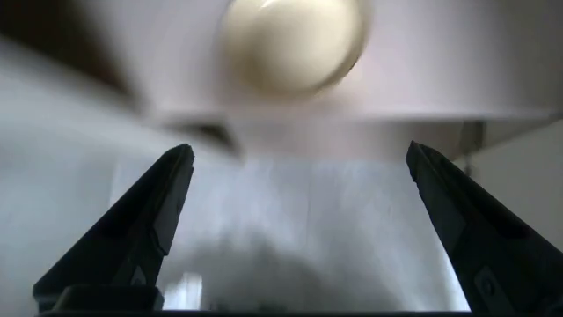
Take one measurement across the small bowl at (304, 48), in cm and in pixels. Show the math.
Actual size: about 14.3 cm
Opposite edges: (224, 48), (362, 48)
Size in the image = 362 - 224 = 138 px
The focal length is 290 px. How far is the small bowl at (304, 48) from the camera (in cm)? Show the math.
Distance from the camera = focal length * actual size / size in the image = 290 * 14.3 / 138 = 30.1 cm
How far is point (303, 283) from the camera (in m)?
0.66
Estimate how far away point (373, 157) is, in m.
0.51
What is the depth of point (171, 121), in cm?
32.1
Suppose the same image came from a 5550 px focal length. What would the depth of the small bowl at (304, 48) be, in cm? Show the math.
Distance from the camera = focal length * actual size / size in the image = 5550 * 14.3 / 138 = 575.1 cm
